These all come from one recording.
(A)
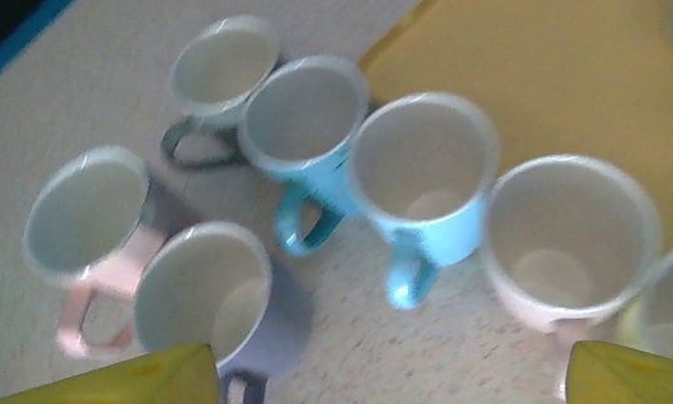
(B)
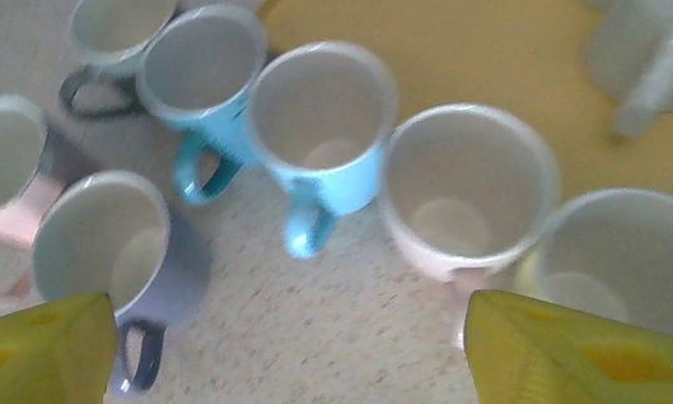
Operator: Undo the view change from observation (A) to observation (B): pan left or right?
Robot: left
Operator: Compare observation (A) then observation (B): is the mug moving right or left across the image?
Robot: left
